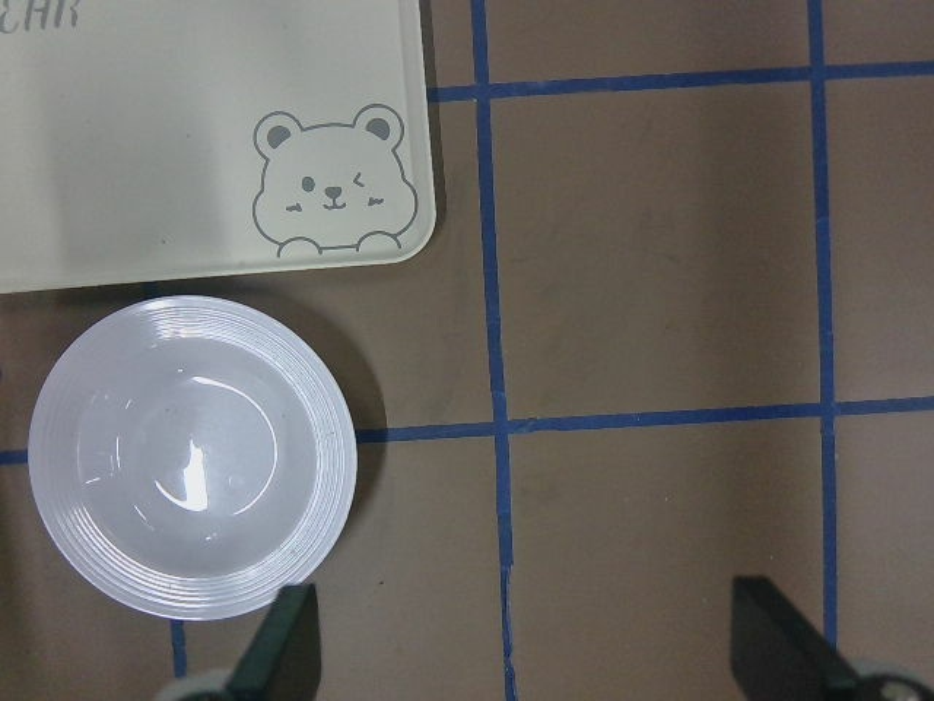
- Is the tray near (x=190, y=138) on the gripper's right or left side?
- Pretty sure it's left.
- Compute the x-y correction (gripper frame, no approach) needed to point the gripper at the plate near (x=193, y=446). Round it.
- Move 21 centimeters left and 4 centimeters down.
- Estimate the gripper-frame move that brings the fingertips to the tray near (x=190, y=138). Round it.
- Go 21 centimeters left, 18 centimeters up and 33 centimeters forward.
